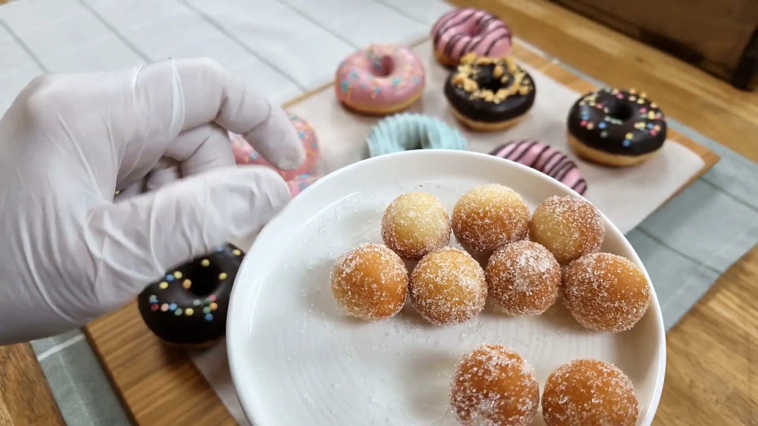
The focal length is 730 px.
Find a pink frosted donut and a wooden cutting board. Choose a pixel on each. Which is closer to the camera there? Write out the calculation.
Pink frosted donut: at (544, 161), depth ≈ 46.5 cm
Wooden cutting board: at (176, 374), depth ≈ 36.5 cm
Comparison: 36.5 < 46.5
Closer to the camera: wooden cutting board
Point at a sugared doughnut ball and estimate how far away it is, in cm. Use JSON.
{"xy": [606, 292], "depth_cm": 29.9}
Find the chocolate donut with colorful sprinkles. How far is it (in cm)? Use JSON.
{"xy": [192, 299], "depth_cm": 36.7}
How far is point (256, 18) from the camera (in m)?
0.648
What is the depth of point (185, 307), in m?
0.360
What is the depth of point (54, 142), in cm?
30.6
